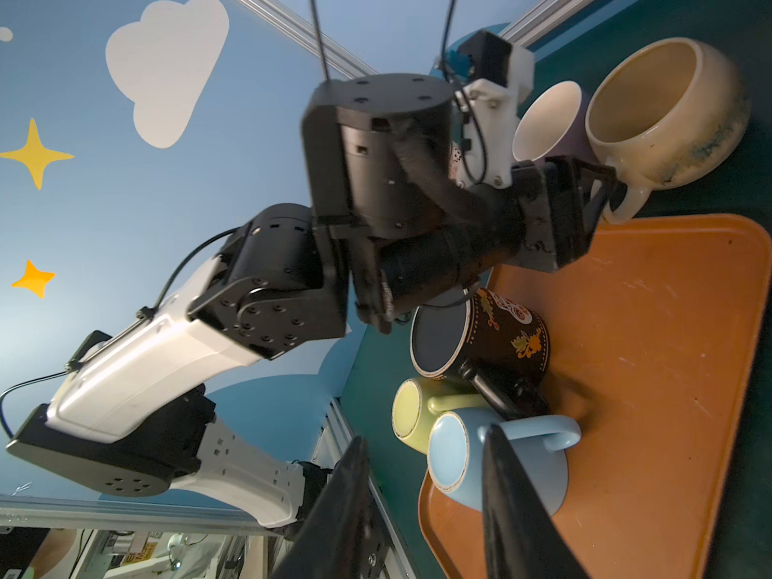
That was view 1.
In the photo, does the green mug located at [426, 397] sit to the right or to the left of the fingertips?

Right

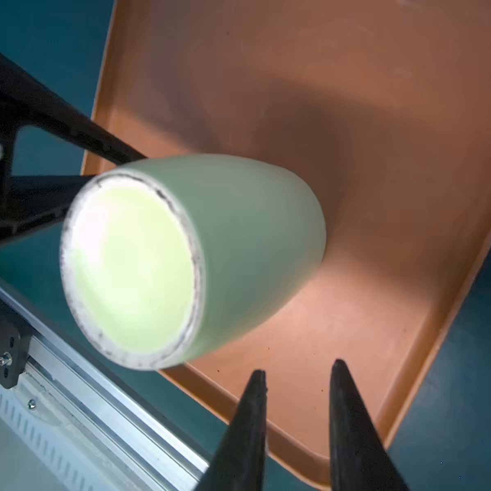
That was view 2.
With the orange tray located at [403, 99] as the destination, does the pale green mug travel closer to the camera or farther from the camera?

Farther

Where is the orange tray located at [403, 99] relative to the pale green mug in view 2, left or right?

Right

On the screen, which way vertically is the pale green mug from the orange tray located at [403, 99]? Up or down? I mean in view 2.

Down

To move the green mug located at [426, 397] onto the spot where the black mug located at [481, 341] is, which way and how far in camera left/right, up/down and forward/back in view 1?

Right 49 mm; up 61 mm; back 32 mm

